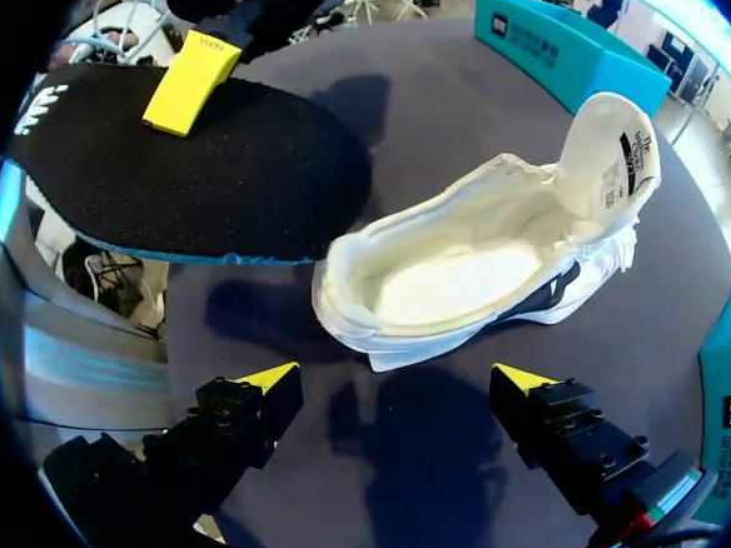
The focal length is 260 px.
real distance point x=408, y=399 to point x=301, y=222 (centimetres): 16.0
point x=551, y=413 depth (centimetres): 6.0
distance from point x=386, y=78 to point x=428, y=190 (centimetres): 26.5
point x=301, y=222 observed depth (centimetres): 10.1
